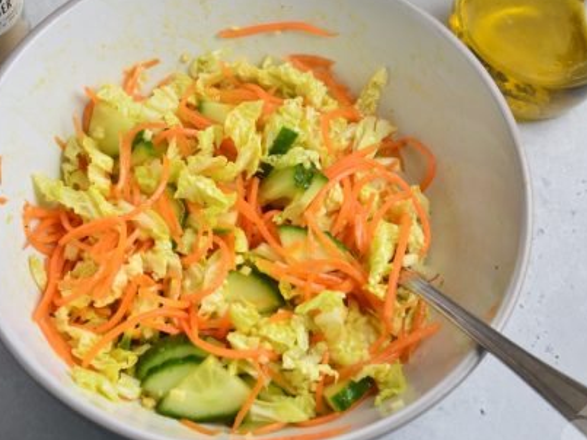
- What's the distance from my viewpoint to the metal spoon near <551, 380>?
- Estimated at 53.7 centimetres.
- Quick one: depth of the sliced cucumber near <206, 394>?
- Its depth is about 59.2 centimetres.
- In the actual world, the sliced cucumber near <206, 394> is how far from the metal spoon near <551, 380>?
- It comes to 15.2 centimetres.
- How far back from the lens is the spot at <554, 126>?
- I'd say 74.2 centimetres.
